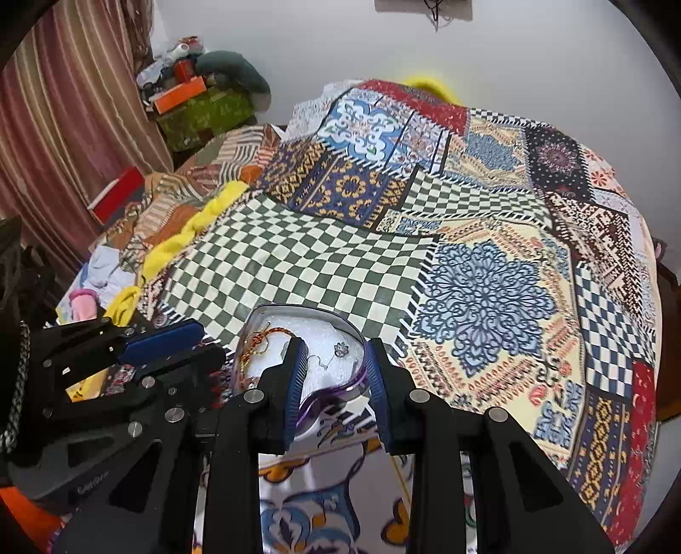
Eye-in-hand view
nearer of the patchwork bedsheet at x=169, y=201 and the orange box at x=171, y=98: the patchwork bedsheet
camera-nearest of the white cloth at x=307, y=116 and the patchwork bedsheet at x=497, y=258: the patchwork bedsheet
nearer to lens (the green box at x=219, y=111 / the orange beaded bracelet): the orange beaded bracelet
